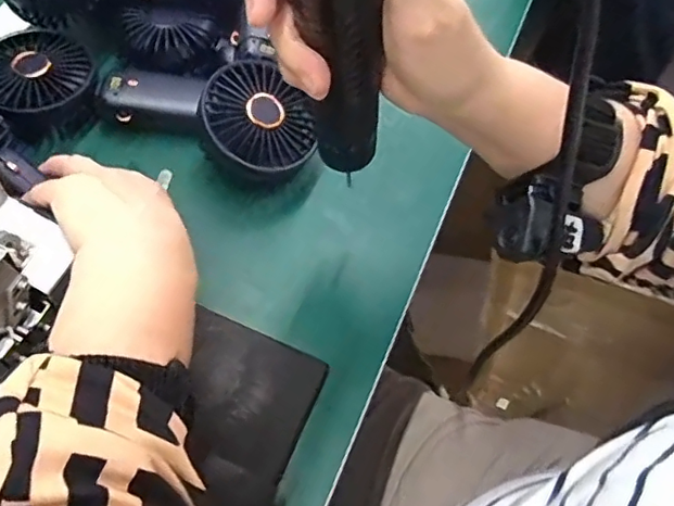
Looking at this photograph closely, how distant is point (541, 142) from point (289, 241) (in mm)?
195

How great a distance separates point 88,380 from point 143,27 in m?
0.355

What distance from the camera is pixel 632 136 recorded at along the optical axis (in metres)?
0.342

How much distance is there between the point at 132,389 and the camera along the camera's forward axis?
219 millimetres

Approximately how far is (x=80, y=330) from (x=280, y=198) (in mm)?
227

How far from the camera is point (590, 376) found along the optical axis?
0.581 metres

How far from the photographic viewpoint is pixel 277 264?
0.431 m

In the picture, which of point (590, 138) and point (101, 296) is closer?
point (101, 296)

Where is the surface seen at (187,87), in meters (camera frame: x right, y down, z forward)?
(-0.117, -0.128, 0.466)

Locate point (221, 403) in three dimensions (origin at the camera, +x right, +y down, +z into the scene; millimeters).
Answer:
(-67, 86, 360)

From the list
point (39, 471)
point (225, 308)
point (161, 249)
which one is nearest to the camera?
point (39, 471)

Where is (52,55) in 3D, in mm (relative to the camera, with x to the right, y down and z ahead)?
(-220, -152, 459)

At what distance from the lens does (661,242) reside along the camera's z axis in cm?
35.4

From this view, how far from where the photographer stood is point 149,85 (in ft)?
1.519

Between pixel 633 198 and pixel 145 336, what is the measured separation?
26.9 centimetres

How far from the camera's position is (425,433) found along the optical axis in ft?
1.811

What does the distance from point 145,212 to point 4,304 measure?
83mm

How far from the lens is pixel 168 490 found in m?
0.206

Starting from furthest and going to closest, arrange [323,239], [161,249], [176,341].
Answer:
[323,239], [161,249], [176,341]

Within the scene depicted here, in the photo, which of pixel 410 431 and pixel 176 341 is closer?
pixel 176 341

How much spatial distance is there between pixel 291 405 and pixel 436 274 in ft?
2.728

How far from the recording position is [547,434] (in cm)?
56.5
